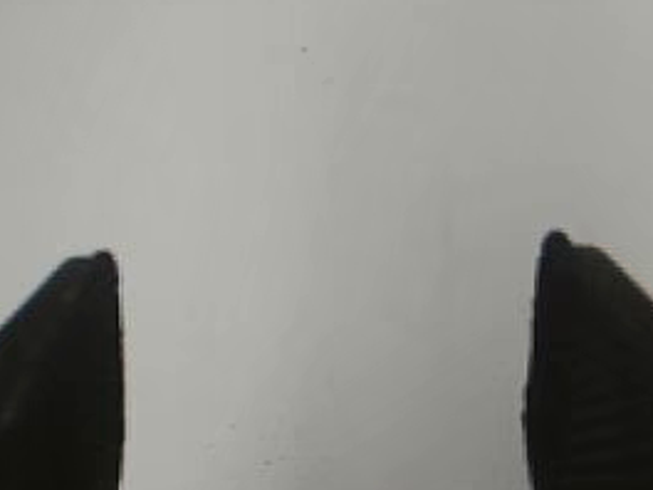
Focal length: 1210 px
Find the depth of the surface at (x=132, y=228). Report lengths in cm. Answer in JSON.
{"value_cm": 37.1}

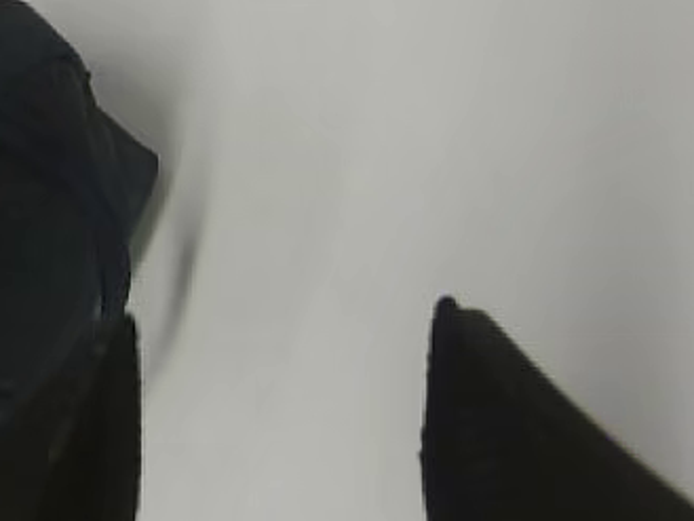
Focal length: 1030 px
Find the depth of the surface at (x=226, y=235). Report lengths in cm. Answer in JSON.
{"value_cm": 58.6}

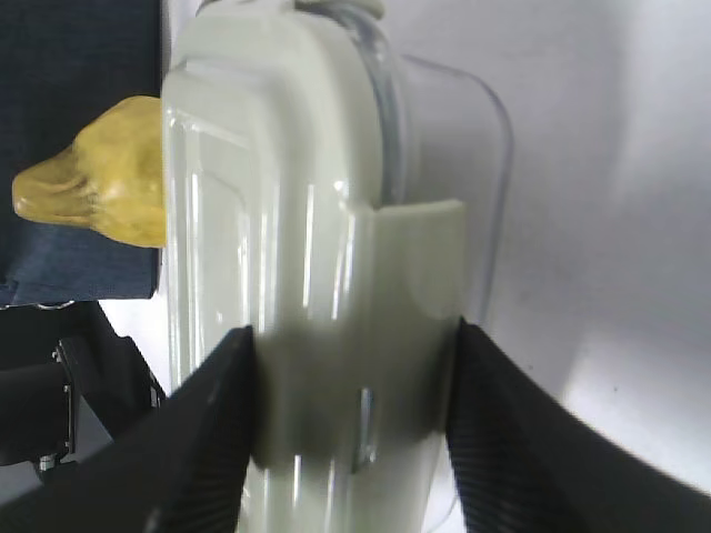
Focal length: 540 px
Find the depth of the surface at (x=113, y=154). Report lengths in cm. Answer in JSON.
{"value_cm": 23.9}

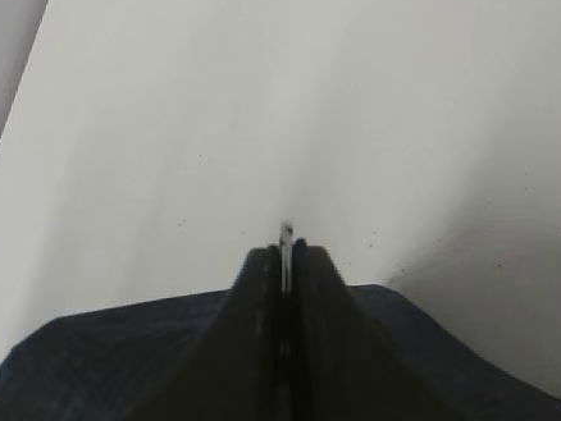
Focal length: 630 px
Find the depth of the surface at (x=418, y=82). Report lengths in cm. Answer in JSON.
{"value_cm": 30.6}

